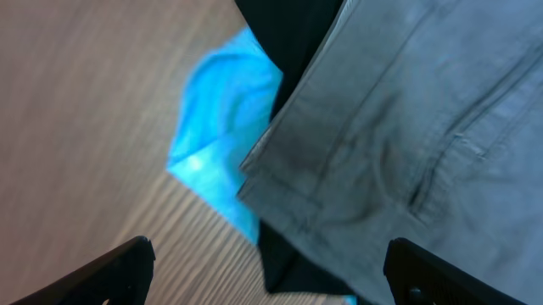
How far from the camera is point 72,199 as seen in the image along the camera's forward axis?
0.722ft

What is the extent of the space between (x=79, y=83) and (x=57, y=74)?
0.059ft

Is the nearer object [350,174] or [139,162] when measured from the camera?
[350,174]

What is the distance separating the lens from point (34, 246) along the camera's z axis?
0.226 meters

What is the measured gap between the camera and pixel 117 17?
201mm

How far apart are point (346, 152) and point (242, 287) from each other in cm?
14.0

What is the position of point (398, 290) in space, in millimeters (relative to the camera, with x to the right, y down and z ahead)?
(41, 44, 87)

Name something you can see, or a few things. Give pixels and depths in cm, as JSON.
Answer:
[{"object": "blue cloth", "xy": [222, 119], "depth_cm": 19.6}, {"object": "black garment", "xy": [292, 34], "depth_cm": 18.5}, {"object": "table", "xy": [85, 127], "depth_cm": 21.2}]

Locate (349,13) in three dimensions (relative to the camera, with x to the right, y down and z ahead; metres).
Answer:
(0.053, -0.091, 0.181)

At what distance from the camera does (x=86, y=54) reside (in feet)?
0.673

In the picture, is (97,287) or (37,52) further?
(37,52)

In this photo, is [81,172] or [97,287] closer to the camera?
[97,287]

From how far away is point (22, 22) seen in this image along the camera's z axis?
0.203 metres

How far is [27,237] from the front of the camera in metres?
0.225

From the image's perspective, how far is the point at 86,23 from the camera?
0.663 ft

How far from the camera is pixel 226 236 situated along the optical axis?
0.722ft

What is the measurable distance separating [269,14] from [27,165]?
0.222 metres

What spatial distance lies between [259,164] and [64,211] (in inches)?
6.55
